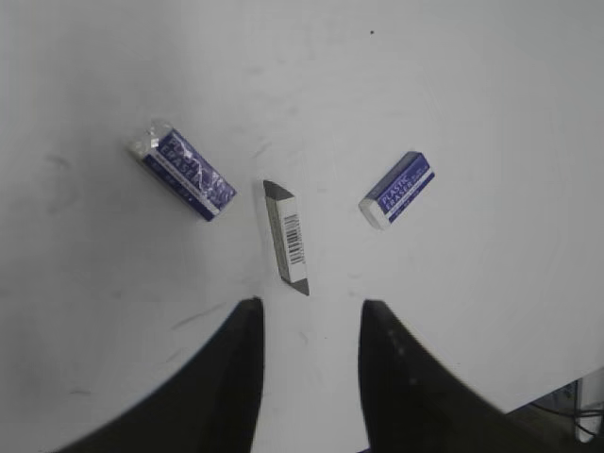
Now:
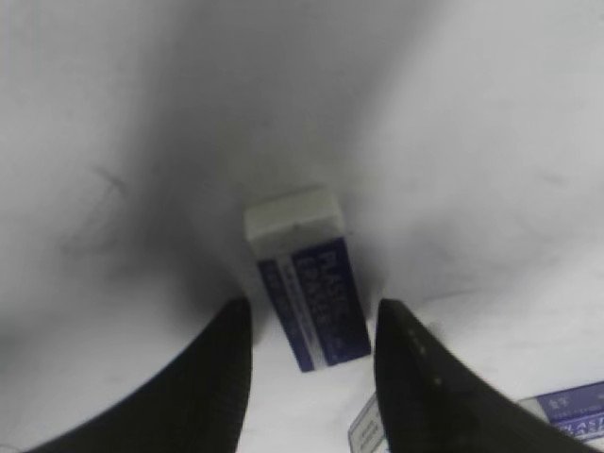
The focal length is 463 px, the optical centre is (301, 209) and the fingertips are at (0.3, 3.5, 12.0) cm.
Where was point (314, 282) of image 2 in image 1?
[176, 159]
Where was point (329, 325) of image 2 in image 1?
[200, 181]
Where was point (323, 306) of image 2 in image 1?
[189, 171]
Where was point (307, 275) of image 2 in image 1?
[170, 156]
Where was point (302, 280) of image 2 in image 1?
[170, 160]
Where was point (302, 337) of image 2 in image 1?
[194, 197]
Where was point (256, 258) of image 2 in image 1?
[140, 157]
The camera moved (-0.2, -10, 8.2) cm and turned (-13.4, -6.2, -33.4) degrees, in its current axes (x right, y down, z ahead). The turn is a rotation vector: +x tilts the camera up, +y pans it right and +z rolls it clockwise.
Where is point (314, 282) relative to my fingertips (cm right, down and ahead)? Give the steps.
Match in image 1: (176, 159)
Lens distortion: small
With the camera's turn undone = (176, 159) rotated by (13.4, 6.2, 33.4) degrees = (301, 2)
Shift in y = 2 - 282 = -280 px
Pixels from centre = 2 - 209 = -207 px
Depth = (focal length * move down - pixels from centre * move ahead) / shift = (463 * (-10) - (-207) * 8.2) / (-280) = (-4630 - (-1697.4)) / (-280) = -2932.6 / (-280) = 10.5 cm
Right of the camera = (x - centre x) * depth / focal length = (314 - 301) * 10.5 / 463 = 0.3 cm
Down from the camera = (y - centre y) * depth / focal length = (282 - 209) * 10.5 / 463 = 1.7 cm
Offset = (right, down, depth) - fingertips = (0.3, 1.7, 10.5) - (0.3, 3.5, 12.0) = (0.0, -1.8, -1.5) cm
Would closing now pinch that exact spot? no
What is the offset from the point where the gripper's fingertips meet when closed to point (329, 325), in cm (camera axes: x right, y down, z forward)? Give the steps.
Match in image 1: (200, 181)
Lens distortion: small
With the camera's turn undone = (200, 181) rotated by (13.4, 6.2, 33.4) degrees = (310, 36)
Shift in y = 36 - 325 = -289 px
Pixels from centre = 36 - 209 = -173 px
Depth = (focal length * move down - pixels from centre * move ahead) / shift = (463 * (-10) - (-173) * 8.2) / (-289) = (-4630 - (-1418.6)) / (-289) = -3211.4 / (-289) = 11.1 cm
Right of the camera = (x - centre x) * depth / focal length = (329 - 301) * 11.1 / 463 = 0.7 cm
Down from the camera = (y - centre y) * depth / focal length = (325 - 209) * 11.1 / 463 = 2.8 cm
Offset = (right, down, depth) - fingertips = (0.7, 2.8, 11.1) - (0.3, 3.5, 12.0) = (0.4, -0.7, -0.9) cm
Would closing now pinch that exact spot? maybe
